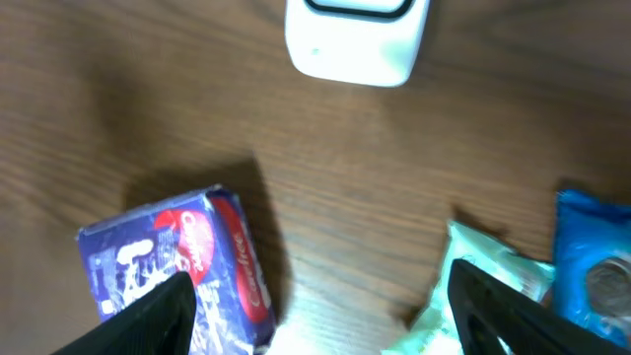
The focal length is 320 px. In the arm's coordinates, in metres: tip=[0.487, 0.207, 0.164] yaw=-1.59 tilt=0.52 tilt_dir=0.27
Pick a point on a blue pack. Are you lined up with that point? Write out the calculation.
Blue pack: at (593, 245)
Spot straight below the gripper: (346, 233)
Offset right in the picture ~ 0.166 m
Offset up in the picture ~ -0.001 m
Picture right, in the arm's axes = (cos(yaw), sin(yaw)) = (cos(-1.59), sin(-1.59)) = (-0.019, -1.000)
Picture up, in the arm's axes = (-sin(yaw), cos(yaw)) = (1.000, -0.019)
Move = offset right * picture right + offset up * picture up = 0.166 * (-0.019, -1.000) + (-0.001) * (1.000, -0.019) = (-0.004, -0.166) m
Target = tip + move = (0.487, 0.207) + (-0.004, -0.166) = (0.483, 0.041) m
Distance to move = sqrt((-0.004)**2 + (-0.166)**2) = 0.166 m
Lined up (within 0.02 m)? 0.166 >= 0.02, so no
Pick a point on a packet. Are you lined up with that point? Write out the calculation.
Packet: at (526, 274)
Spot straight below the gripper: (346, 233)
Offset right in the picture ~ 0.127 m
Offset up in the picture ~ -0.024 m
Picture right, in the arm's axes = (cos(yaw), sin(yaw)) = (cos(-1.59), sin(-1.59)) = (-0.019, -1.000)
Picture up, in the arm's axes = (-sin(yaw), cos(yaw)) = (1.000, -0.019)
Move = offset right * picture right + offset up * picture up = 0.127 * (-0.019, -1.000) + (-0.024) * (1.000, -0.019) = (-0.026, -0.127) m
Target = tip + move = (0.487, 0.207) + (-0.026, -0.127) = (0.461, 0.080) m
Distance to move = sqrt((-0.026)**2 + (-0.127)**2) = 0.130 m
Lined up (within 0.02 m)? 0.130 >= 0.02, so no
